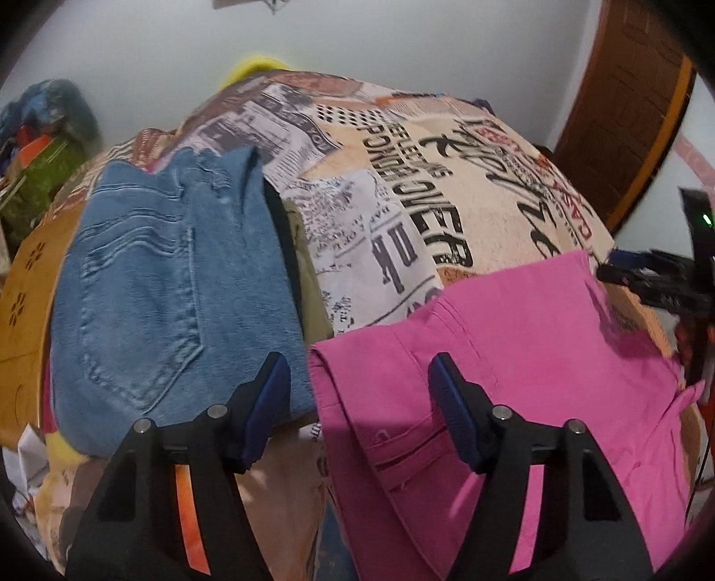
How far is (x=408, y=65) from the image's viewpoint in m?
1.033

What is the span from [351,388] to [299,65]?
1.354 meters

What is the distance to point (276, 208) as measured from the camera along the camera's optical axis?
8.96 inches

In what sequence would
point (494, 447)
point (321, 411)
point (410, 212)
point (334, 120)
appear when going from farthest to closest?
1. point (334, 120)
2. point (410, 212)
3. point (321, 411)
4. point (494, 447)

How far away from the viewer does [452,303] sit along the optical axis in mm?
145

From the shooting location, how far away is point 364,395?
0.352ft

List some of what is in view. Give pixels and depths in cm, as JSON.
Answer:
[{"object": "newspaper-print spread", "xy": [446, 148], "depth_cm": 33.0}]

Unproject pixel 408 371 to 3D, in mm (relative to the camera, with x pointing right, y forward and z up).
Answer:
(22, 118, -37)

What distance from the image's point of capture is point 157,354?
0.119 m

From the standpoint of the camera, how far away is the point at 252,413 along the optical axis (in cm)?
7.3

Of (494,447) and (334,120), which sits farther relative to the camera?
(334,120)

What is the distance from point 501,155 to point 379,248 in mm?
239

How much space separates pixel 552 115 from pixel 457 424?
7.797 ft

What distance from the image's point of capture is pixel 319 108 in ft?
1.202

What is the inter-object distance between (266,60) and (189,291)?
1248 millimetres

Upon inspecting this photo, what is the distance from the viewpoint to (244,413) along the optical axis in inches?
2.83

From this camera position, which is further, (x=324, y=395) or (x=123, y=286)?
(x=123, y=286)

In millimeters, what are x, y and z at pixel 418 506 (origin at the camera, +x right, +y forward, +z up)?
(24, 84, -89)
